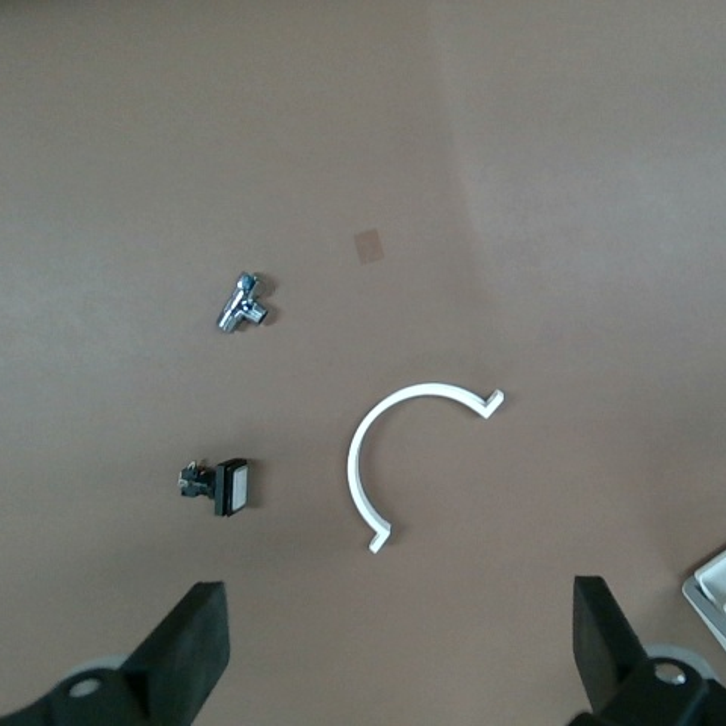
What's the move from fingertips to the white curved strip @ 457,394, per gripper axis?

2.6 centimetres right / 0.4 centimetres up / 39.9 centimetres forward

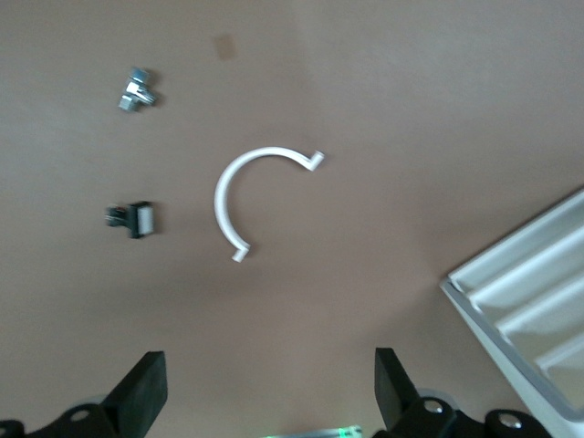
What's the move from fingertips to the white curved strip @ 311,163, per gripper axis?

3.3 centimetres right / 11.5 centimetres up / 33.1 centimetres forward

